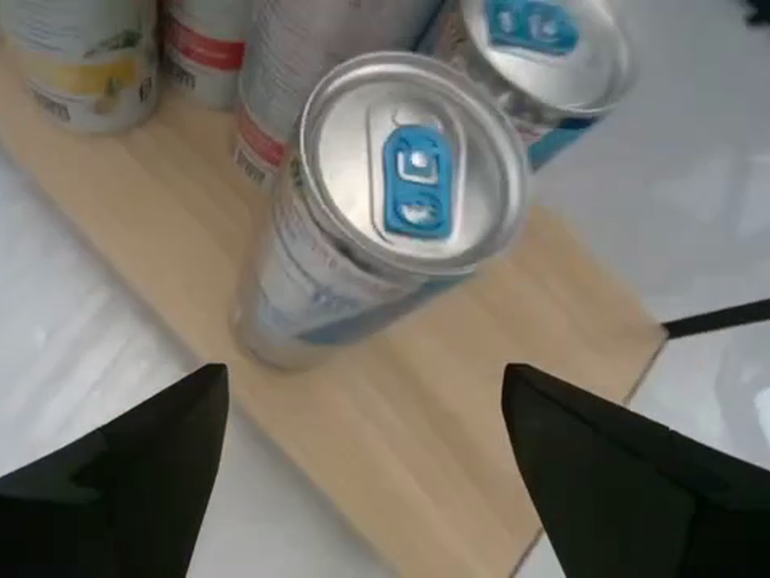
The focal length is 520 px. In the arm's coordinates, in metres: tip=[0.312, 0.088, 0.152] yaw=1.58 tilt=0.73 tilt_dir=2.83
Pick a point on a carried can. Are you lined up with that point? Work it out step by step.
Carried can: at (82, 40)
Where the gripper would land, going straight down: (265, 430)
Gap right in the image ≈ -0.079 m
Gap up in the image ≈ 0.123 m
Image right, in the arm's axes = (cos(yaw), sin(yaw)) = (cos(1.58), sin(1.58)) = (-0.009, 1.000)
Image up, in the arm's axes = (-sin(yaw), cos(yaw)) = (-1.000, -0.009)
Move = gap right × image right + gap up × image up = -0.079 × (-0.009, 1.000) + 0.123 × (-1.000, -0.009) = (-0.122, -0.080) m
New position = tip + move = (0.312, 0.088) + (-0.122, -0.080) = (0.190, 0.008) m
Distance to move = √((-0.122)² + (-0.080)²) = 0.146 m
Lined up (within 0.02 m)? 0.146 ≥ 0.02, so no
